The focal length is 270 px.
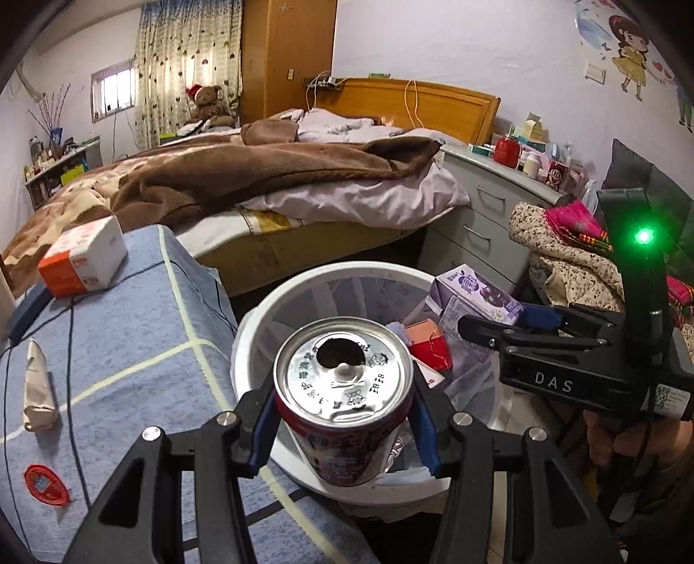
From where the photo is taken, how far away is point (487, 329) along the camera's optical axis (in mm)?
153

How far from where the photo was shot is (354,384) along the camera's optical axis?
8.8cm

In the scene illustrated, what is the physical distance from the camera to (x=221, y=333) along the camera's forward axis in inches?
12.01

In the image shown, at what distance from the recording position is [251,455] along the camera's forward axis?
6.6 centimetres

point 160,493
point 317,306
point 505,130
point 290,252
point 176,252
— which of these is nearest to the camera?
point 160,493

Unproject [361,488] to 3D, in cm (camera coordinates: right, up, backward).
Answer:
(1.1, -11.5, -13.3)

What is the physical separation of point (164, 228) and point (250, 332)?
307 millimetres

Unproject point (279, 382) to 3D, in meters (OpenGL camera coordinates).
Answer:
(-0.023, -0.030, -0.090)

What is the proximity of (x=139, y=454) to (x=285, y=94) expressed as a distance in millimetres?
2147

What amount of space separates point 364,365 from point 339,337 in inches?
0.59

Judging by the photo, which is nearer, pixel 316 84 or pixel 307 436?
pixel 307 436

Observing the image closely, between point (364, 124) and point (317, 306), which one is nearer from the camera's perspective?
point (317, 306)

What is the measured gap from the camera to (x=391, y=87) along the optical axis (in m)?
1.113

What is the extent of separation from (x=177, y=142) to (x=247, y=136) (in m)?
0.887

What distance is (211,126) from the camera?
173.7 cm

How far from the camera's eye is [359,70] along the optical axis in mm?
1311

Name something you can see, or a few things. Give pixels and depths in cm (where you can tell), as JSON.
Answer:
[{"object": "opened red drink can", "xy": [342, 398], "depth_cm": 8.5}, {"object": "orange-white box", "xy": [82, 260]}, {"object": "white trash bin", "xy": [277, 299], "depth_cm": 24.8}, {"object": "blue-covered table", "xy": [121, 329], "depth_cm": 20.5}, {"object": "crumpled wrapper", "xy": [39, 390]}, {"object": "bed", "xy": [260, 182], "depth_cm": 58.1}]

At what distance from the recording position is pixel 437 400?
0.290 ft
